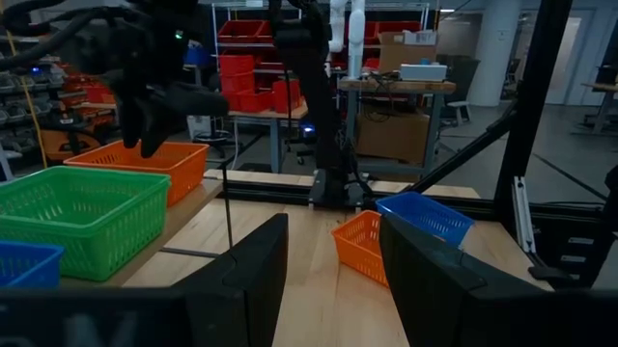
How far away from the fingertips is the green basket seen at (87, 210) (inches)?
14.8 inches
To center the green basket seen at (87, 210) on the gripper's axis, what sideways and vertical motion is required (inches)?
10.9 inches to the left and 4.2 inches down
